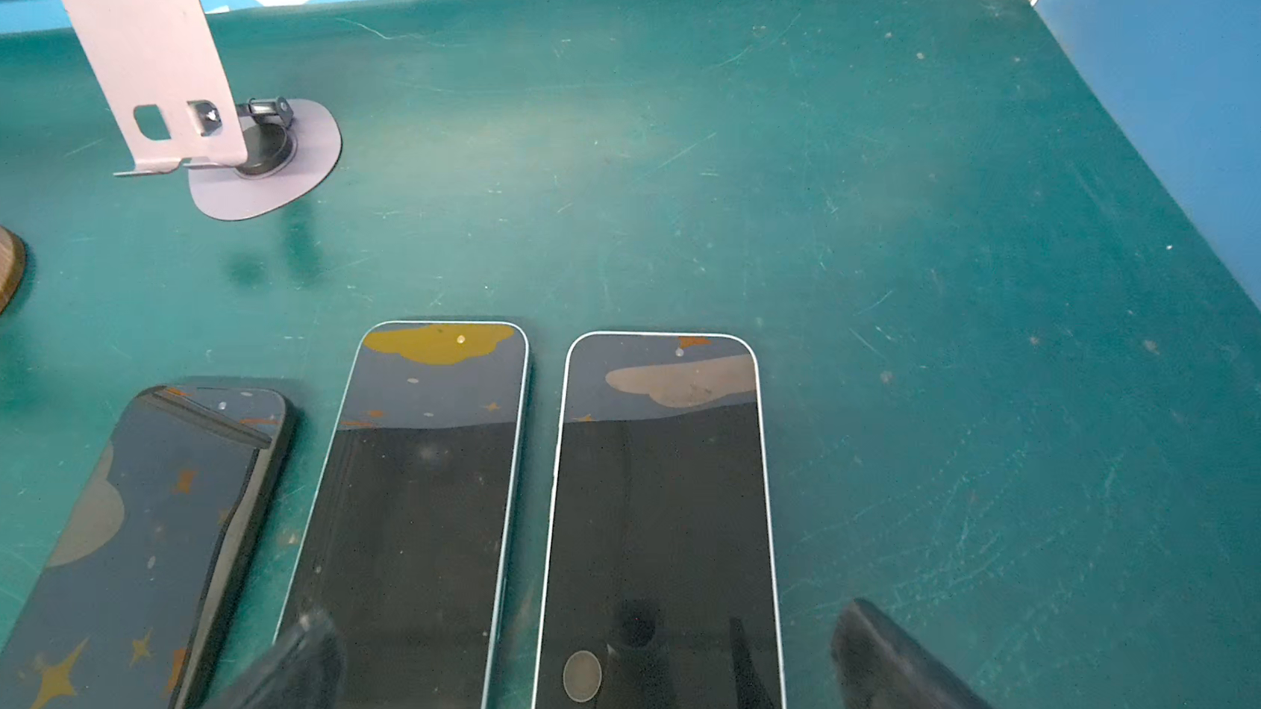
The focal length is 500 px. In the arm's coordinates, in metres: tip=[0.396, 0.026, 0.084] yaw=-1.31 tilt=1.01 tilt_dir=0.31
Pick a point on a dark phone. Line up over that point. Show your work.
Dark phone: at (113, 578)
Where the gripper would land: (590, 646)
Offset right in the image ≈ -0.169 m
Offset up in the image ≈ 0.021 m
Image right, in the arm's axes = (cos(yaw), sin(yaw)) = (cos(-1.31), sin(-1.31)) = (0.258, -0.966)
Image up, in the arm's axes = (-sin(yaw), cos(yaw)) = (0.966, 0.258)
Move = offset right * image right + offset up * image up = -0.169 * (0.258, -0.966) + 0.021 * (0.966, 0.258) = (-0.023, 0.169) m
New position = tip + move = (0.396, 0.026) + (-0.023, 0.169) = (0.373, 0.195) m
Length of the move = sqrt((-0.023)^2 + 0.169^2) = 0.171 m
Lined up before moving (within 0.02 m)? 0.171 >= 0.02, so no
